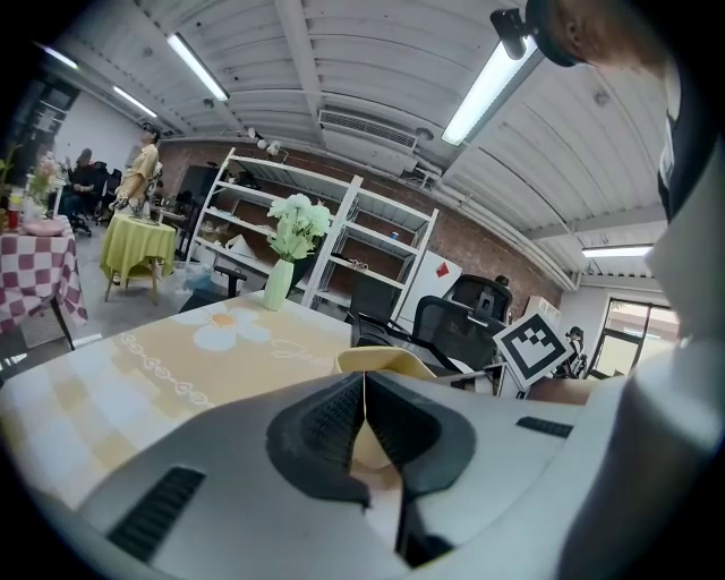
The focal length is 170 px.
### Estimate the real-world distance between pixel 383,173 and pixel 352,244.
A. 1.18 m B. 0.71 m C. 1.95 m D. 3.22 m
A

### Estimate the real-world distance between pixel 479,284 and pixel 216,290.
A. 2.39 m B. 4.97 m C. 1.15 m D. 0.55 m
A

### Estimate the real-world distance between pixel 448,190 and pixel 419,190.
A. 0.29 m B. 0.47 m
B

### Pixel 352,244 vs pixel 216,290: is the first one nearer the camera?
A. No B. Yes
A

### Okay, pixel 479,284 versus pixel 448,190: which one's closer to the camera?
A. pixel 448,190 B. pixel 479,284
B

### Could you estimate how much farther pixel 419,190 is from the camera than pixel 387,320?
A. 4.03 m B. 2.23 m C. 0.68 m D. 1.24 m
C

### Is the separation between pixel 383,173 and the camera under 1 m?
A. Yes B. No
B

